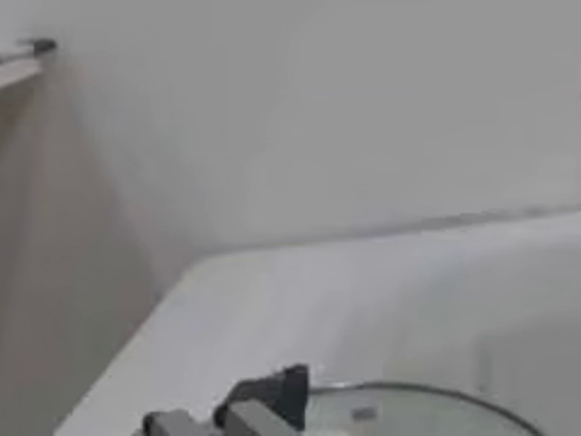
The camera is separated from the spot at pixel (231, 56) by 0.717 m.
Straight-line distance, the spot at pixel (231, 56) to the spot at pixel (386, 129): 0.151 m.
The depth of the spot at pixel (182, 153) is 0.763 m.
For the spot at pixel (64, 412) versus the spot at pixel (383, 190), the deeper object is the spot at pixel (64, 412).
